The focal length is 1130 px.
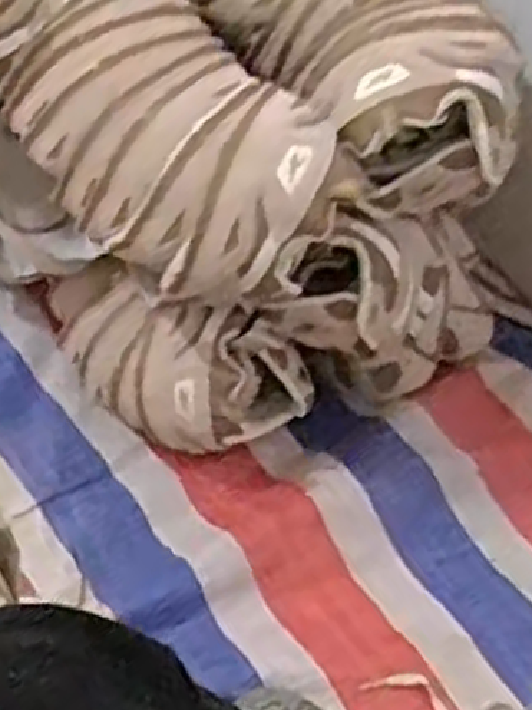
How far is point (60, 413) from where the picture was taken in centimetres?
98.6

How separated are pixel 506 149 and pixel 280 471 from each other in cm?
31.5

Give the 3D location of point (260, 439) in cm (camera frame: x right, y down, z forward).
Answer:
(-0.5, 7.4, 98.8)

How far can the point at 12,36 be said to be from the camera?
2.894 ft

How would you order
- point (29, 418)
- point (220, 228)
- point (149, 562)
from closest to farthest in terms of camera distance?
1. point (220, 228)
2. point (149, 562)
3. point (29, 418)

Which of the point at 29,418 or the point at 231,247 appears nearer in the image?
the point at 231,247

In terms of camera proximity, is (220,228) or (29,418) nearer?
(220,228)

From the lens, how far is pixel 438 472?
3.182 feet

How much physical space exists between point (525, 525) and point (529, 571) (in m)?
0.045

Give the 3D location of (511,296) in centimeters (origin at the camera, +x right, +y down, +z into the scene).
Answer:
(23.1, -5.4, 111.0)

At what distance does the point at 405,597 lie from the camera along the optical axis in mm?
883

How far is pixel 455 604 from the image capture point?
886 millimetres

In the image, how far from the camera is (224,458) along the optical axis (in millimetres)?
956

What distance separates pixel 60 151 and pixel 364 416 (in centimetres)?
33.6

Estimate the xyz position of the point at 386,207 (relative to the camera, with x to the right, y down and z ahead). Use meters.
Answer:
(0.088, -0.108, 0.864)

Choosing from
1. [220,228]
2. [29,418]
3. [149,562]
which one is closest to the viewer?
[220,228]

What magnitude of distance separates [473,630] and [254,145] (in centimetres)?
40.0

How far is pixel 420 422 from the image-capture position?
99.4cm

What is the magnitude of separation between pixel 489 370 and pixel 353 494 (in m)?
0.197

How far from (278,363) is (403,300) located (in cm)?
11.1

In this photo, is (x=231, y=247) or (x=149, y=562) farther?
(x=149, y=562)

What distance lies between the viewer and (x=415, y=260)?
35.50 inches

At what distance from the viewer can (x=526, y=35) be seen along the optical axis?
1249 mm
